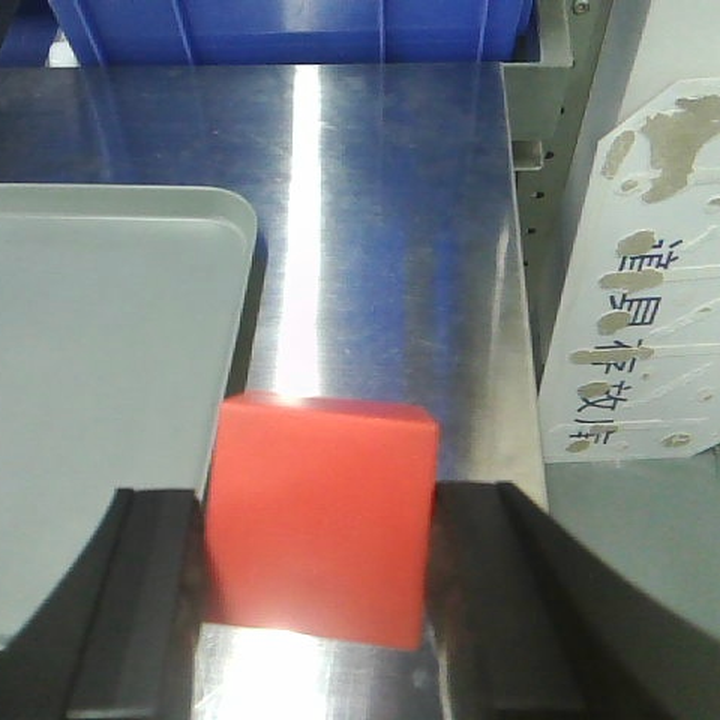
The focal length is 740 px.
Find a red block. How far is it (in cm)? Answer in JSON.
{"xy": [321, 483], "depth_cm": 10.4}
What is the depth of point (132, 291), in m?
0.38
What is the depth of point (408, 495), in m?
0.10
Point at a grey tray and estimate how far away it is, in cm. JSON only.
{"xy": [35, 336], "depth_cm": 36.9}
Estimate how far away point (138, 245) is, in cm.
40.4
